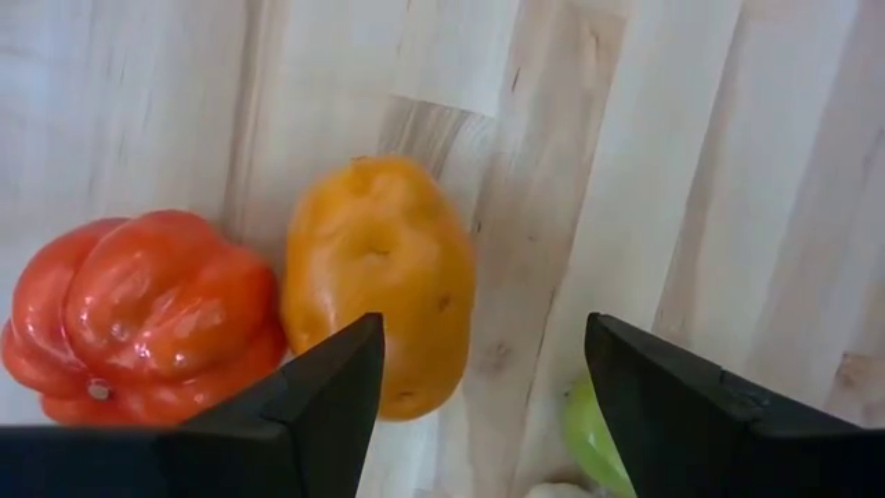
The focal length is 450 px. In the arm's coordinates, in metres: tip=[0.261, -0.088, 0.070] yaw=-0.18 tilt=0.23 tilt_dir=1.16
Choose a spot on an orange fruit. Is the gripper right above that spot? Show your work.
Orange fruit: pixel (380, 282)
Going straight down, the gripper lands at: (471, 297)
Error right in the image ≈ -0.029 m
Error up in the image ≈ 0.007 m
Image right, in the arm's axes = (cos(yaw), sin(yaw)) = (cos(-0.18), sin(-0.18)) = (0.984, -0.179)
Image up, in the arm's axes = (-sin(yaw), cos(yaw)) = (0.179, 0.984)
Move = error right × image right + error up × image up = -0.029 × (0.984, -0.179) + 0.007 × (0.179, 0.984) = (-0.027, 0.012) m
Goal = tip + move = (0.261, -0.088) + (-0.027, 0.012) = (0.234, -0.076) m
Distance to move = √((-0.027)² + 0.012²) = 0.030 m
Lined up (within 0.02 m)? 0.030 ≥ 0.02, so no
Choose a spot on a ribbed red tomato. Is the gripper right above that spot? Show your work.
Ribbed red tomato: pixel (140, 318)
Going straight down, the gripper lands at: (471, 297)
Error right in the image ≈ -0.095 m
Error up in the image ≈ -0.001 m
Image right, in the arm's axes = (cos(yaw), sin(yaw)) = (cos(-0.18), sin(-0.18)) = (0.984, -0.179)
Image up, in the arm's axes = (-sin(yaw), cos(yaw)) = (0.179, 0.984)
Move = error right × image right + error up × image up = -0.095 × (0.984, -0.179) + (-0.001) × (0.179, 0.984) = (-0.094, 0.016) m
Goal = tip + move = (0.261, -0.088) + (-0.094, 0.016) = (0.167, -0.072) m
Distance to move = √((-0.094)² + 0.016²) = 0.095 m
Lined up (within 0.02 m)? 0.095 ≥ 0.02, so no
